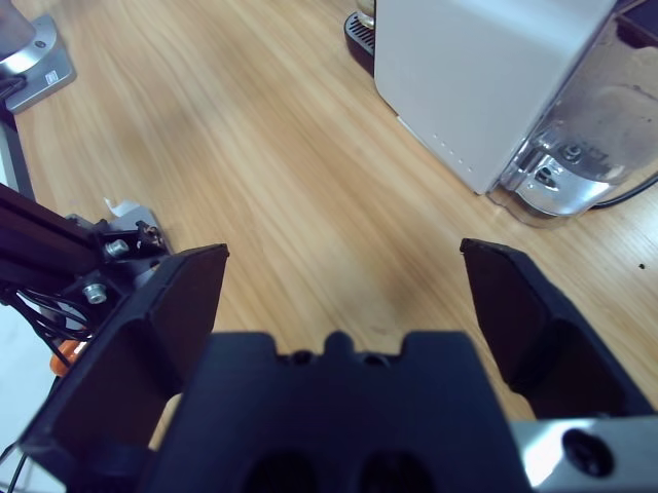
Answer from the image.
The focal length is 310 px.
Operator: Give me the depth of the spot at pixel (557, 216). Answer in inches. Answer in JSON.
Robot: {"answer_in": 10.0}
Operator: How much distance separates the camera from the spot at pixel (528, 222) (inches)? Answer in JSON.
Robot: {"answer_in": 10.8}
Operator: The spot at pixel (174, 79) closer than the spot at pixel (295, 174)? Answer in JSON.
Robot: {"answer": false}
